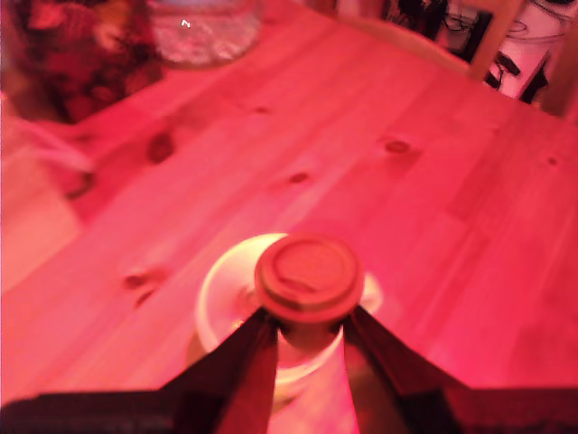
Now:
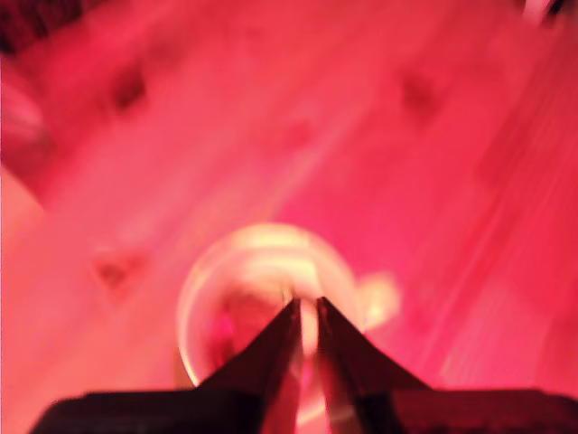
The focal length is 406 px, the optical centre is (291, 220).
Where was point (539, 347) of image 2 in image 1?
[511, 350]
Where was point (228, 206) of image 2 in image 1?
[237, 230]
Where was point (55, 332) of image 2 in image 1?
[85, 330]
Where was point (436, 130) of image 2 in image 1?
[414, 172]
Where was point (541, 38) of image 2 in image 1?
[501, 102]
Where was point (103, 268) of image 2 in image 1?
[128, 278]
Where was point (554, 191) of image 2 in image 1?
[518, 221]
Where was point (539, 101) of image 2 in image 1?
[501, 151]
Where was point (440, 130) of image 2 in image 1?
[417, 173]
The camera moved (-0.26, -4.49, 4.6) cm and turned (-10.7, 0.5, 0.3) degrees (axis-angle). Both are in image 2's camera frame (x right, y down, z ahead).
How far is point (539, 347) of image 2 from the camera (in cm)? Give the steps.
In image 1: (511, 350)
Lens distortion: small
With the camera's turn undone = (511, 350) rotated by (10.7, -0.5, -0.3) degrees = (498, 269)
Disparity in y = 269 - 347 = -78 px
Pixels from centre = 269 - 220 = 49 px
Depth = (focal length * move down - pixels from centre * move ahead) / disparity = (406 * (-4.49) - 49 * 4.6) / (-78) = (-1822.94 - 225.4) / (-78) = -2048.34 / (-78) = 26.3 cm
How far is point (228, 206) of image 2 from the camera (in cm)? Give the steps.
In image 1: (237, 230)
Lens distortion: small
With the camera's turn undone = (237, 230) rotated by (10.7, -0.5, -0.3) degrees = (233, 154)
Disparity in y = 154 - 206 = -52 px
Pixels from centre = 154 - 220 = -66 px
Depth = (focal length * move down - pixels from centre * move ahead) / disparity = (406 * (-4.49) - (-66) * 4.6) / (-52) = (-1822.94 - (-303.6)) / (-52) = -1519.34 / (-52) = 29.2 cm
